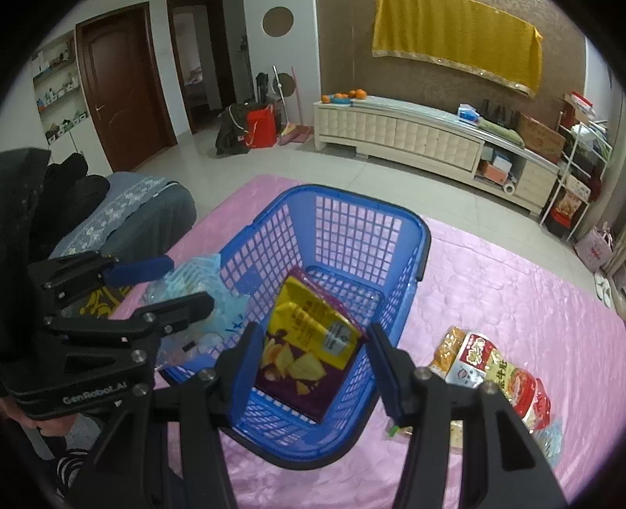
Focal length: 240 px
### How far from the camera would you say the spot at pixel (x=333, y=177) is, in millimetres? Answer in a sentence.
The spot at pixel (x=333, y=177) lies at roughly 1399 mm from the camera.

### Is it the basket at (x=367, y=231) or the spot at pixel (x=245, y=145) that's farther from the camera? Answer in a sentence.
Out of the basket at (x=367, y=231) and the spot at pixel (x=245, y=145), the one further from the camera is the spot at pixel (x=245, y=145).

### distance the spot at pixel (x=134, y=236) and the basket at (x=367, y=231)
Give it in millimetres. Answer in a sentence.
The distance separating the spot at pixel (x=134, y=236) and the basket at (x=367, y=231) is roughly 621 mm.

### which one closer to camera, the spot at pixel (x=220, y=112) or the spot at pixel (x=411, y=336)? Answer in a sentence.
Looking at the spot at pixel (x=220, y=112) and the spot at pixel (x=411, y=336), what sits nearer the lens is the spot at pixel (x=411, y=336).

